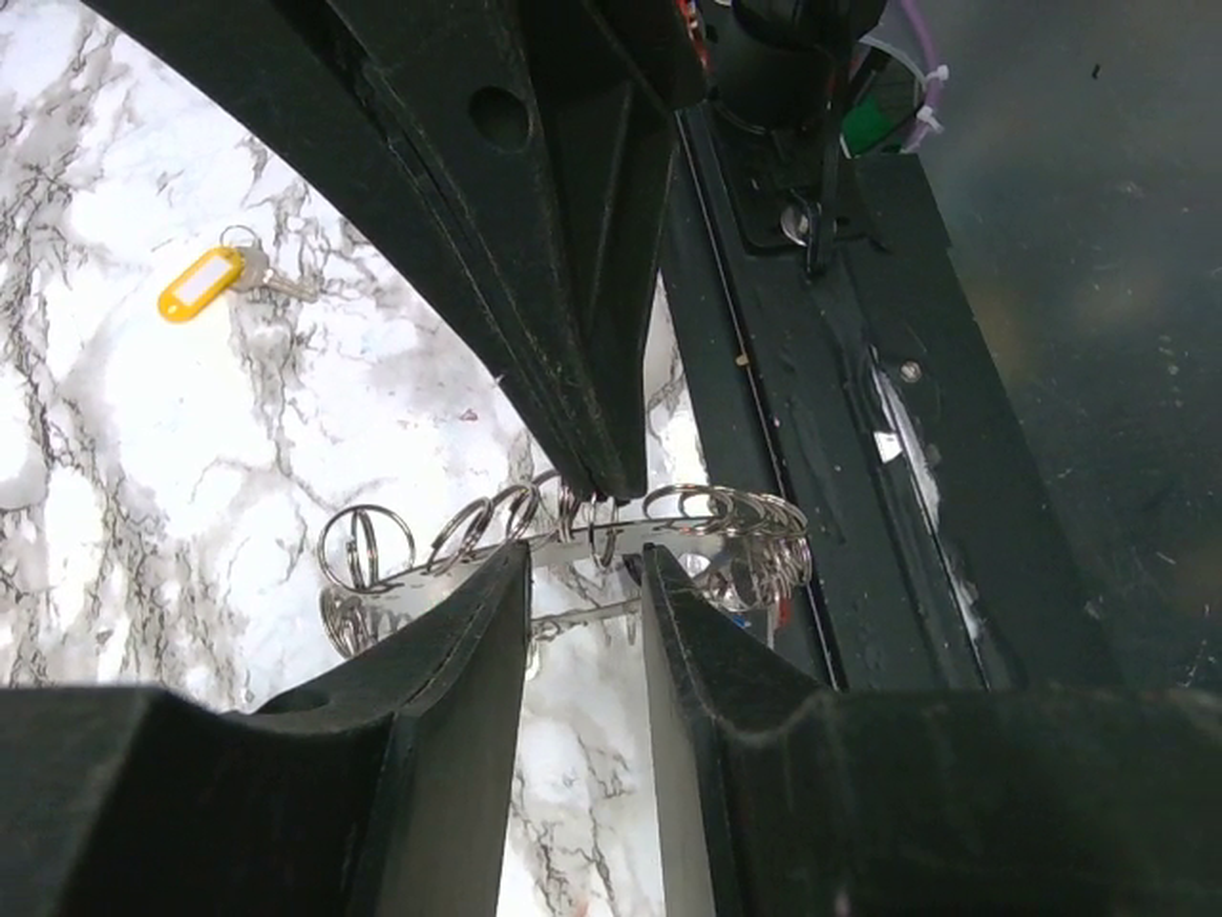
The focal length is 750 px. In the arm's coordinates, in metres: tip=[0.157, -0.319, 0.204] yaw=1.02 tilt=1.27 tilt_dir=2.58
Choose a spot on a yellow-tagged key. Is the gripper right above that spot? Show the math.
Yellow-tagged key: pixel (218, 266)
Spot straight below the gripper: (592, 680)
Offset right in the picture ≈ -0.194 m
Offset up in the picture ≈ 0.203 m
Picture right, in the arm's axes = (cos(yaw), sin(yaw)) = (cos(1.02), sin(1.02)) = (0.523, 0.852)
Picture up, in the arm's axes = (-sin(yaw), cos(yaw)) = (-0.852, 0.523)
Move = offset right × picture right + offset up × picture up = -0.194 × (0.523, 0.852) + 0.203 × (-0.852, 0.523) = (-0.274, -0.059) m
New position = tip + move = (0.157, -0.319) + (-0.274, -0.059) = (-0.117, -0.378) m
Distance to move = √((-0.274)² + (-0.059)²) = 0.280 m
Lined up (within 0.02 m)? 0.280 ≥ 0.02, so no
